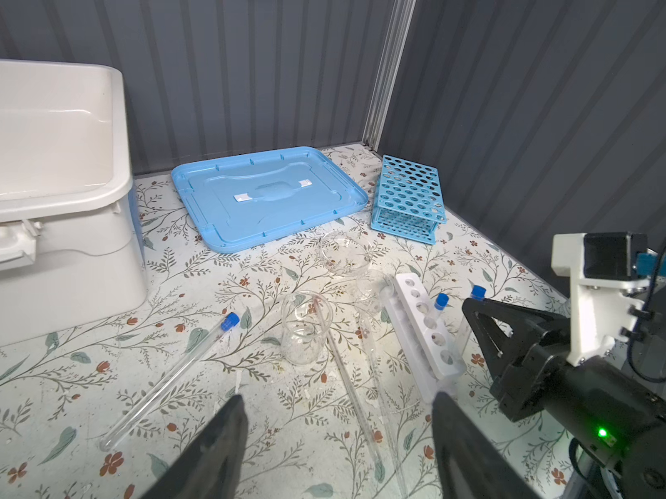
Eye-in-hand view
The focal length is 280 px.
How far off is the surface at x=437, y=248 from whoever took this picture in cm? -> 53.6cm
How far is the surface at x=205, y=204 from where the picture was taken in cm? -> 50.1cm
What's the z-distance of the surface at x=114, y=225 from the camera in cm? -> 26.2cm
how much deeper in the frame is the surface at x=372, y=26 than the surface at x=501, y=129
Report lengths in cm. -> 9.0cm
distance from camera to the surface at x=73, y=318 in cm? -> 31.3cm
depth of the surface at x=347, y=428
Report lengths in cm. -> 29.9cm
